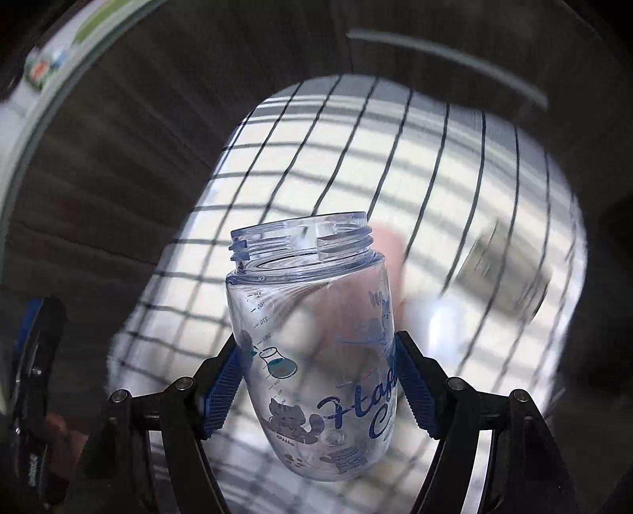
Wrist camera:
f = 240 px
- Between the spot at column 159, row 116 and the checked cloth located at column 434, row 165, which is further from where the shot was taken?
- the spot at column 159, row 116
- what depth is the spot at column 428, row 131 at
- 10.7 in
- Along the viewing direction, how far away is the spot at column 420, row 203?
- 10.3 in
